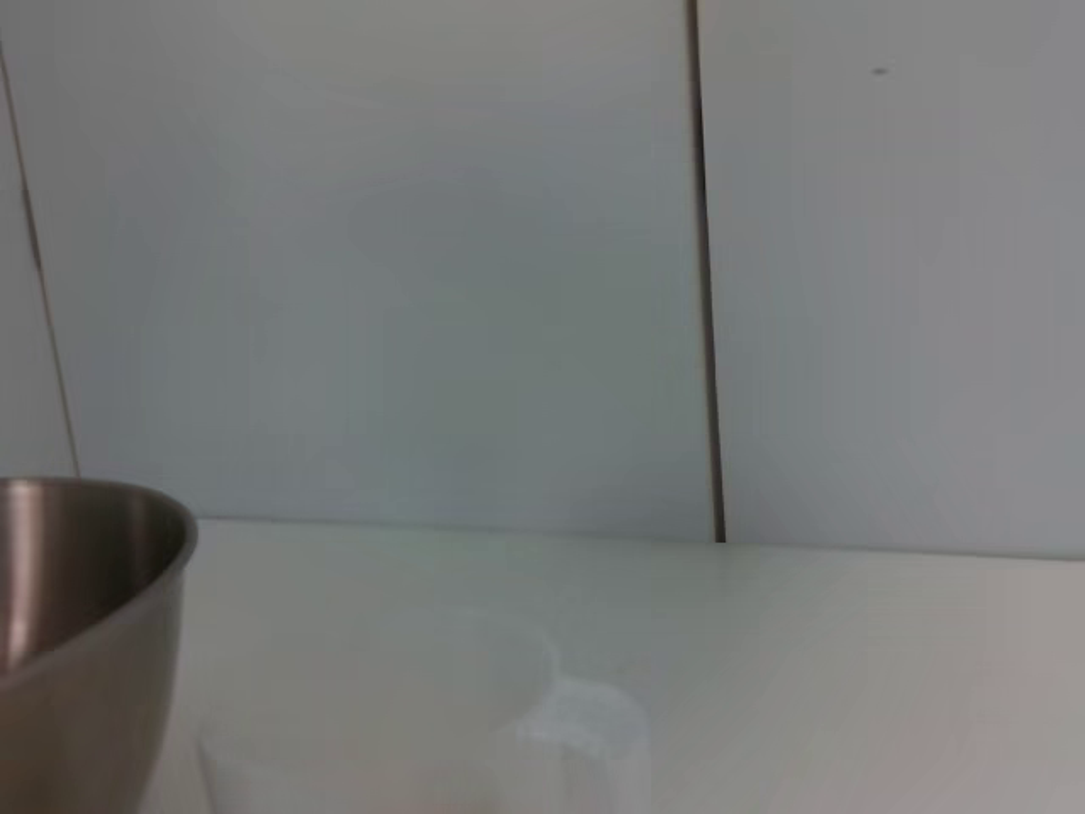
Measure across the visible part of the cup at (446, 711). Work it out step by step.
True size ≈ 15.3 cm
Edges: (214, 711), (641, 711)
Size in the image = 641 - 214 = 427 px
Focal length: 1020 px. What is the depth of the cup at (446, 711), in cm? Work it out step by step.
Distance = focal length × true size / size in the image = 1020 × 15.3 / 427 = 36.5 cm
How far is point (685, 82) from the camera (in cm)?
45.8
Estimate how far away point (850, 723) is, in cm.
34.4
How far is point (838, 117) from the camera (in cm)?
44.1
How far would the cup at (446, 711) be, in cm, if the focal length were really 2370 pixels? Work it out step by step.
Distance = focal length × true size / size in the image = 2370 × 15.3 / 427 = 84.9 cm
